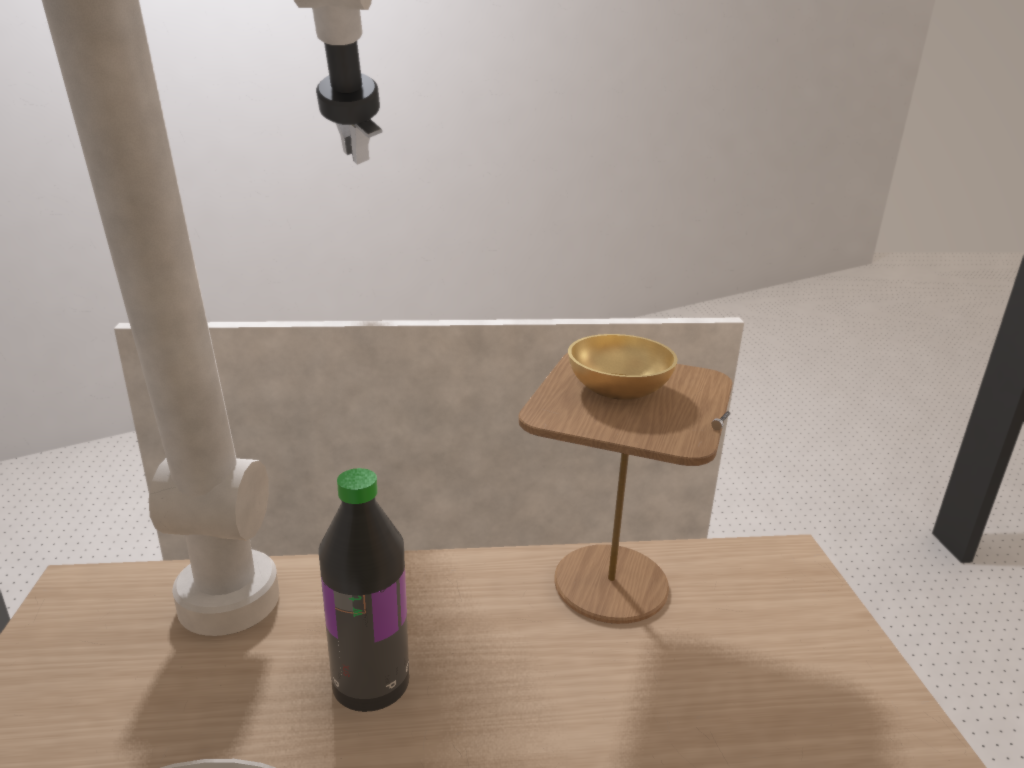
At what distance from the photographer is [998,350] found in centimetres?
204.0

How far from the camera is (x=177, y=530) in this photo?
0.672 metres

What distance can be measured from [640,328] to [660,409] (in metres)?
0.416

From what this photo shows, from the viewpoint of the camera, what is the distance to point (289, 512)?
45.05 inches

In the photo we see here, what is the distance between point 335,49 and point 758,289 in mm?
3983

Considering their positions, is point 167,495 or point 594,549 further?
point 594,549

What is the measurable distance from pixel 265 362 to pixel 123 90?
576 mm

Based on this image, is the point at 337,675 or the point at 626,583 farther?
the point at 626,583

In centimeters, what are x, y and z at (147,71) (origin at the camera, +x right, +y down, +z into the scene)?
(-24.3, -20.8, 50.1)

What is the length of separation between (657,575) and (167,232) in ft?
1.862

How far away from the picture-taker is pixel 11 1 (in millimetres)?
2120

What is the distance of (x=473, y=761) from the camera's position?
596mm

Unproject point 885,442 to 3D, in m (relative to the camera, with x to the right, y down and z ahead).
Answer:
(1.417, 0.222, 2.852)

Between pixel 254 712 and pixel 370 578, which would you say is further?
pixel 254 712

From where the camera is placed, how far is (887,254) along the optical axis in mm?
5340

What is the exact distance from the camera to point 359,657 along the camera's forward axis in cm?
60.9

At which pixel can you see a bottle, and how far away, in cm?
(364, 598), 58.4 cm

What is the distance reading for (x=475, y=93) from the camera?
3015 mm
